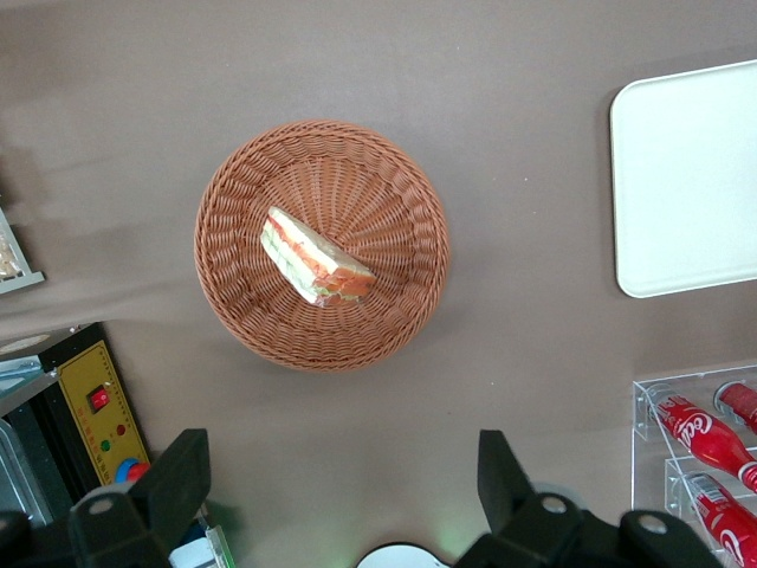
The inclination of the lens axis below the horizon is 76°.
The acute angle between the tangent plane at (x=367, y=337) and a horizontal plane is 59°.
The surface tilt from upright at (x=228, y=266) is 31°.
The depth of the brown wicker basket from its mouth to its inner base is 5 cm.
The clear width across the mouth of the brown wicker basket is 27 cm.
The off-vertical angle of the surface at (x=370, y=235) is 89°.
